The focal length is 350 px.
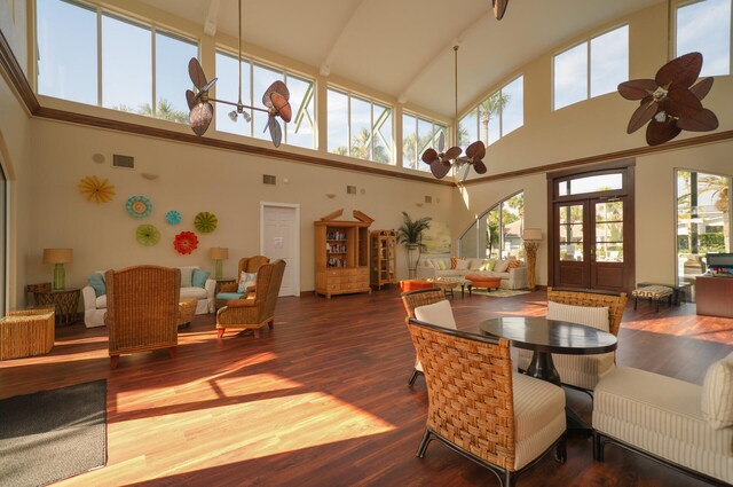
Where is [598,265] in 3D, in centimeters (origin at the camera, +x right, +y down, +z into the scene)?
(583, 55, 868)

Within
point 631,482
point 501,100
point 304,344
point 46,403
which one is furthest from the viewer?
point 501,100

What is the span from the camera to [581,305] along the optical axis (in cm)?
310

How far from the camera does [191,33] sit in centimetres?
704

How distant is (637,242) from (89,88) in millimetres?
11617

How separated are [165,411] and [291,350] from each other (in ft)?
5.46

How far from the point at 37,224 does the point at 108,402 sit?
4.55 m

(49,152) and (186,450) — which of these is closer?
(186,450)

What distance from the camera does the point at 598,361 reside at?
2.71 metres

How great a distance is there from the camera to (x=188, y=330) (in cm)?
515

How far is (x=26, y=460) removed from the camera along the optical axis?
2062mm

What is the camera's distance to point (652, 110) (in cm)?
364

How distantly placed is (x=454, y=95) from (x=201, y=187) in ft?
26.8

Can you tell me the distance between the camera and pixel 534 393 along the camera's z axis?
1.94 meters

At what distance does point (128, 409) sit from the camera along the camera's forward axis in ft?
8.91

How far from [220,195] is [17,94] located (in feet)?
10.7

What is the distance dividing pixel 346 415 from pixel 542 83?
10.4 m

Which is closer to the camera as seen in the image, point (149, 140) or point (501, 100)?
point (149, 140)

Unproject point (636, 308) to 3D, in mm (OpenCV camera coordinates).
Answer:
(5152, 1247, 6602)

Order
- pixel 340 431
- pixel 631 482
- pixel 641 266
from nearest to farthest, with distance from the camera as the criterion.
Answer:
pixel 631 482 < pixel 340 431 < pixel 641 266

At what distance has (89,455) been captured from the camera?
2.11 meters

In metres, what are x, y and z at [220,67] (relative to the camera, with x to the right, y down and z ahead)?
(-3.19, -3.85, 7.54)

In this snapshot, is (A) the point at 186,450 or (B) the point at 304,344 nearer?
(A) the point at 186,450
